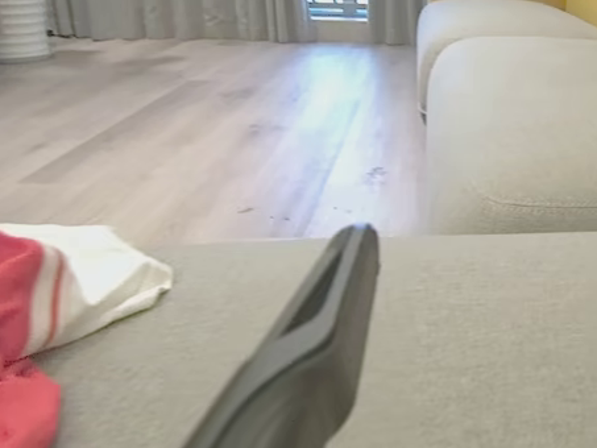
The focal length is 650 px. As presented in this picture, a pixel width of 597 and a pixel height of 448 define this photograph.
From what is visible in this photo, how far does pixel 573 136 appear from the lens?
71.5cm

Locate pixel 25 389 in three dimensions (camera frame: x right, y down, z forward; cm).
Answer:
(-11.3, 7.1, 32.5)

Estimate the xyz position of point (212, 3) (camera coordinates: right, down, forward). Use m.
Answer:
(-0.460, -1.235, 3.826)

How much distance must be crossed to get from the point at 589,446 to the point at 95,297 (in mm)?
269

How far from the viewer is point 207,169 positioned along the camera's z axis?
182.3 centimetres

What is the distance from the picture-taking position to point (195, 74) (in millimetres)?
2993

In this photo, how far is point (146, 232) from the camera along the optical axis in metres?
1.476

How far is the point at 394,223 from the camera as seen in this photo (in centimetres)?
142.8

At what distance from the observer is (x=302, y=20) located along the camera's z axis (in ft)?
12.323

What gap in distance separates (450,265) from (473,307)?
2.52 inches

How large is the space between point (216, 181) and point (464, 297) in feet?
4.629

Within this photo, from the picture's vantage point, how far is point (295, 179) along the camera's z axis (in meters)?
1.713

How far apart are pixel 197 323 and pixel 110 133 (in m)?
1.879

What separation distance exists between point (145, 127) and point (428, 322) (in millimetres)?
1998

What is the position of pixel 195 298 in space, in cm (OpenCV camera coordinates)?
(-5.6, 4.3, 41.2)

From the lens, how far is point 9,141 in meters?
2.128

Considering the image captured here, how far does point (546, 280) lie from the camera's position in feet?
1.239

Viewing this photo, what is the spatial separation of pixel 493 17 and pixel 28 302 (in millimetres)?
1784
